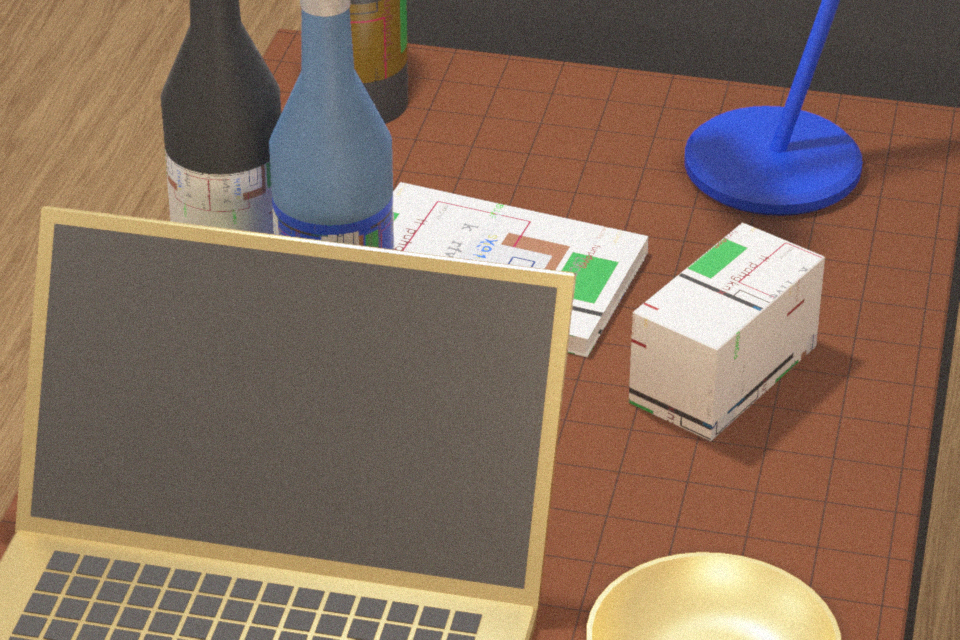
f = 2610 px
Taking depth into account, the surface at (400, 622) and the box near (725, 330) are 0.29 m apart.
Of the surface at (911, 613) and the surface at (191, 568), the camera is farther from the surface at (911, 613).
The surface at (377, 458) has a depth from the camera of 1.54 m.
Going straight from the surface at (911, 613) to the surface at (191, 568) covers 1.19 m.
